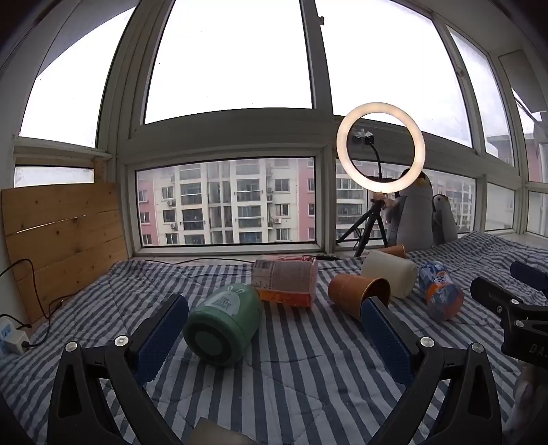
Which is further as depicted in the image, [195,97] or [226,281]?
[195,97]

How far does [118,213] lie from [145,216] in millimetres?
114

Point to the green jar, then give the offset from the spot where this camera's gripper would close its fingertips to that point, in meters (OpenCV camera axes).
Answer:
(223, 322), offset (-0.052, 0.054, 0.064)

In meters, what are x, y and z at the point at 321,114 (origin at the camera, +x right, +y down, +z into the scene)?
(0.142, -0.369, 0.568)

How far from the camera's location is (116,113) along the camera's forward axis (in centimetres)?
49.4

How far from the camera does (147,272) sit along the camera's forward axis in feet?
1.496

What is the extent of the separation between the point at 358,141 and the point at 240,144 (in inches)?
13.71

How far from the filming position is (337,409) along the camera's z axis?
13.8 centimetres

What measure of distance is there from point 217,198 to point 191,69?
1.622ft

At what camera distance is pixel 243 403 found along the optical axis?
151 millimetres

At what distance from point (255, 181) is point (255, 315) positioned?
49.6cm

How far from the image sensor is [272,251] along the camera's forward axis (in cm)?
65.9

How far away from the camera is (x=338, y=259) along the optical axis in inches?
23.29

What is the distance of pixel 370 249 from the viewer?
2.192 feet

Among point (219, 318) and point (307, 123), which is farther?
point (307, 123)

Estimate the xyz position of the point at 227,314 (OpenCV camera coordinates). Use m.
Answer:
(-0.050, 0.084, 0.207)

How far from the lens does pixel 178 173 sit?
0.640 metres

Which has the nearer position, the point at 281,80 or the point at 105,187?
the point at 105,187
